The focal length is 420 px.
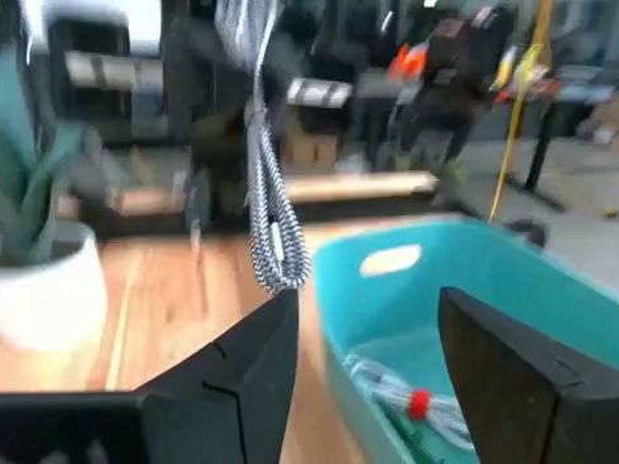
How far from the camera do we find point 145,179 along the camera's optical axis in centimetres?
71.8

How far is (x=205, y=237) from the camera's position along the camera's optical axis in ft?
1.846

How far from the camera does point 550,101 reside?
244.7 centimetres

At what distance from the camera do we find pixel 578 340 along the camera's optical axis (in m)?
0.293

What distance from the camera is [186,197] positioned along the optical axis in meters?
0.619

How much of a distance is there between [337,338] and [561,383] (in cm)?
32.1

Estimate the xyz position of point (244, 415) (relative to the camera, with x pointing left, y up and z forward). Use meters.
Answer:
(0.009, -0.027, 0.061)

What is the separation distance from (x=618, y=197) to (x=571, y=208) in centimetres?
55.2

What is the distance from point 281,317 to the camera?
85mm

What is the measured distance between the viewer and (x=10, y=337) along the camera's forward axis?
38.0 cm

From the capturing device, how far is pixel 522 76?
245.2 centimetres

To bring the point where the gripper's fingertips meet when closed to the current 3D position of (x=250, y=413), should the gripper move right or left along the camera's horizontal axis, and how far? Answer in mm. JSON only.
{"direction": "left", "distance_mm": 26}

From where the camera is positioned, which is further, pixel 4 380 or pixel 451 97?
pixel 451 97

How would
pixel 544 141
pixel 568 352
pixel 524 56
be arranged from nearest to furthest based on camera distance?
pixel 568 352
pixel 524 56
pixel 544 141

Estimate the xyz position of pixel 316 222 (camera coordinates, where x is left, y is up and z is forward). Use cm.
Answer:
(-1.2, 1.4, 61.6)

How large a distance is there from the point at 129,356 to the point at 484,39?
229.7cm

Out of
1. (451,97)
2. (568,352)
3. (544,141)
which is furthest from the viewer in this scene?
(544,141)

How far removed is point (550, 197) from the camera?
2847 mm

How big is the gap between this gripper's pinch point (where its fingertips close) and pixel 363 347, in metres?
0.287

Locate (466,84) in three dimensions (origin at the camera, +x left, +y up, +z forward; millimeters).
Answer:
(-837, 787, 2181)

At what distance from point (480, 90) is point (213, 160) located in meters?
2.062

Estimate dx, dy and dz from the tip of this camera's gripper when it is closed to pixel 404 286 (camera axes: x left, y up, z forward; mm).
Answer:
(-71, -32, 274)

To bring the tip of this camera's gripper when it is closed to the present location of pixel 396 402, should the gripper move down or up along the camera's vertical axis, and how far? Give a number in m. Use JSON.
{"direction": "down", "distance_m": 0.115}

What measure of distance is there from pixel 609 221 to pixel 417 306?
291.0 centimetres

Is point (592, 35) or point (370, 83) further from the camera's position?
point (592, 35)

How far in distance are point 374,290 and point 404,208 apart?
0.308m
